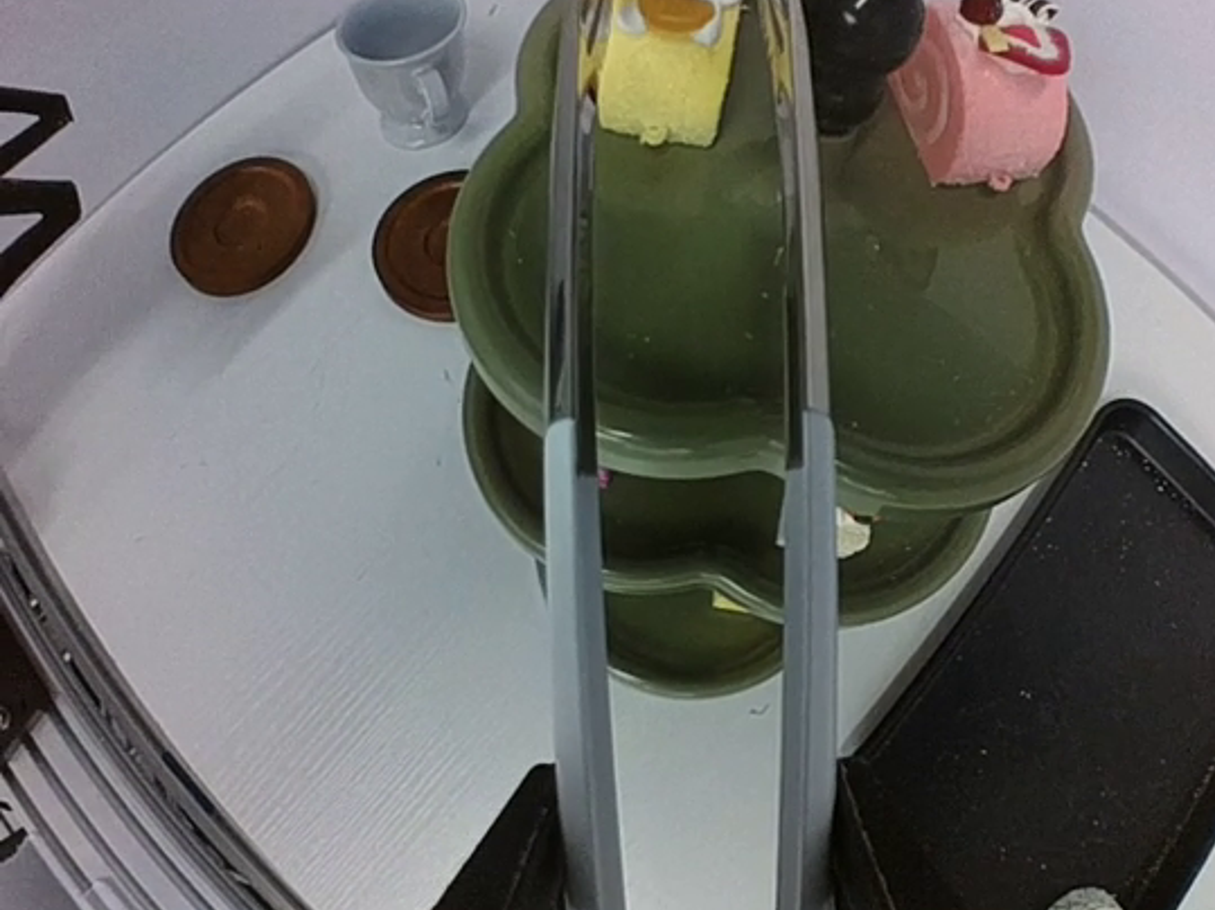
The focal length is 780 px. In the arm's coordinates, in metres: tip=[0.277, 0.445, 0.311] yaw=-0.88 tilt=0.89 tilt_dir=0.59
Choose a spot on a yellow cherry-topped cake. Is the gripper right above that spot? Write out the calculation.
Yellow cherry-topped cake: at (670, 32)
Where the gripper would land: (633, 748)
Offset right in the image ≈ -0.002 m
Offset up in the image ≈ 0.168 m
Image right, in the arm's axes = (cos(yaw), sin(yaw)) = (cos(-0.88), sin(-0.88)) = (0.637, -0.771)
Image up, in the arm's axes = (-sin(yaw), cos(yaw)) = (0.771, 0.637)
Move = offset right × image right + offset up × image up = -0.002 × (0.637, -0.771) + 0.168 × (0.771, 0.637) = (0.128, 0.109) m
Goal = tip + move = (0.277, 0.445) + (0.128, 0.109) = (0.405, 0.554) m
Distance to move = √(0.128² + 0.109²) = 0.168 m
Lined up (within 0.02 m)? 0.168 ≥ 0.02, so no
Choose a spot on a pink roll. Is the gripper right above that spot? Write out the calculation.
Pink roll: at (988, 77)
Where the gripper would land: (633, 748)
Offset right in the image ≈ 0.081 m
Offset up in the image ≈ 0.163 m
Image right, in the arm's axes = (cos(yaw), sin(yaw)) = (cos(-0.88), sin(-0.88)) = (0.637, -0.771)
Image up, in the arm's axes = (-sin(yaw), cos(yaw)) = (0.771, 0.637)
Move = offset right × image right + offset up × image up = 0.081 × (0.637, -0.771) + 0.163 × (0.771, 0.637) = (0.177, 0.041) m
Goal = tip + move = (0.277, 0.445) + (0.177, 0.041) = (0.454, 0.486) m
Distance to move = √(0.177² + 0.041²) = 0.182 m
Lined up (within 0.02 m)? 0.182 ≥ 0.02, so no
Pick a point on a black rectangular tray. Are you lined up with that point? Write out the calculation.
Black rectangular tray: at (1105, 674)
Where the gripper would land: (633, 748)
Offset right in the image ≈ 0.287 m
Offset up in the image ≈ 0.022 m
Image right, in the arm's axes = (cos(yaw), sin(yaw)) = (cos(-0.88), sin(-0.88)) = (0.637, -0.771)
Image up, in the arm's axes = (-sin(yaw), cos(yaw)) = (0.771, 0.637)
Move = offset right × image right + offset up × image up = 0.287 × (0.637, -0.771) + 0.022 × (0.771, 0.637) = (0.200, -0.207) m
Goal = tip + move = (0.277, 0.445) + (0.200, -0.207) = (0.477, 0.238) m
Distance to move = √(0.200² + (-0.207)²) = 0.288 m
Lined up (within 0.02 m)? 0.288 ≥ 0.02, so no
